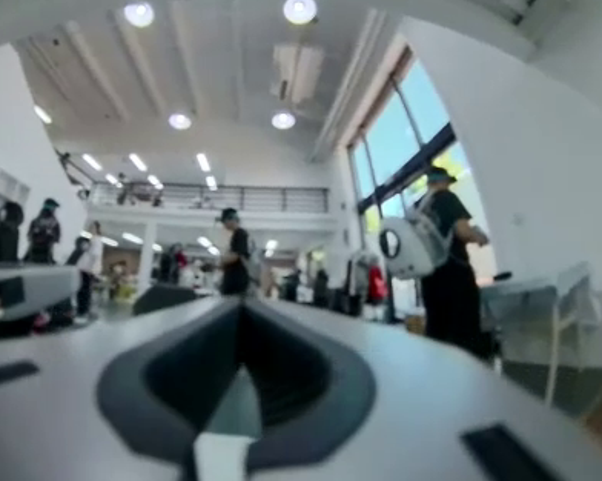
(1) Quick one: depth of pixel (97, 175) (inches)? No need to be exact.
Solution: 228
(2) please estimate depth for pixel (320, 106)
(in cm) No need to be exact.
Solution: 556
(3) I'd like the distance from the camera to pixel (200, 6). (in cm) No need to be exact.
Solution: 288
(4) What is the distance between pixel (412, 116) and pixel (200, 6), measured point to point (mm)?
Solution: 4716
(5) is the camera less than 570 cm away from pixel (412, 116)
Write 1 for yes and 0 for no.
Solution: 1
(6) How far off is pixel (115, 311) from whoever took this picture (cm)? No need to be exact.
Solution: 388
